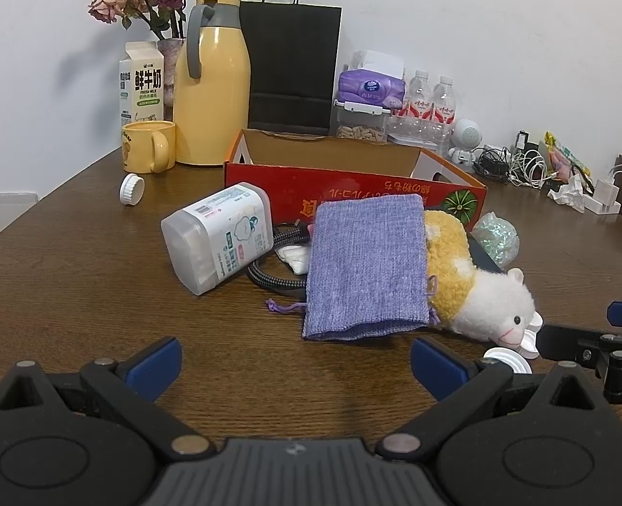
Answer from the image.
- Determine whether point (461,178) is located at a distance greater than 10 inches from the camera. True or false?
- true
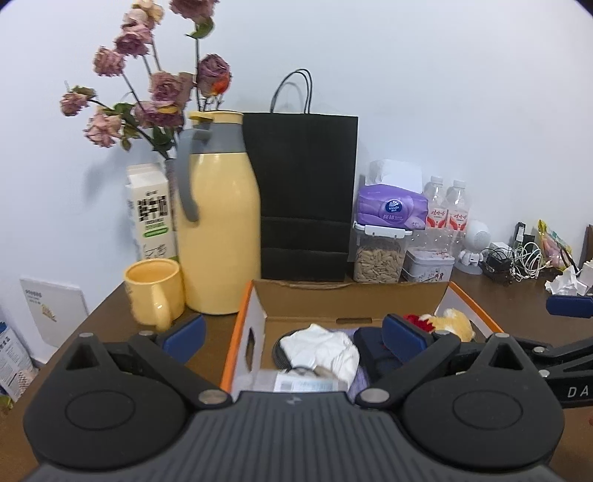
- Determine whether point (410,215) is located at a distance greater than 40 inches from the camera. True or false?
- false
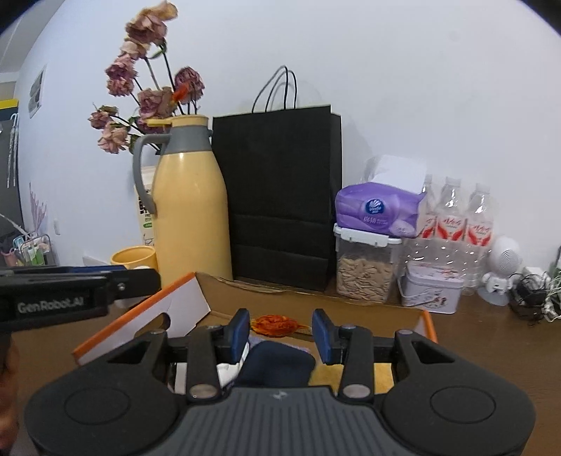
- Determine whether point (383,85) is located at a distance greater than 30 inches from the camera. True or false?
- false
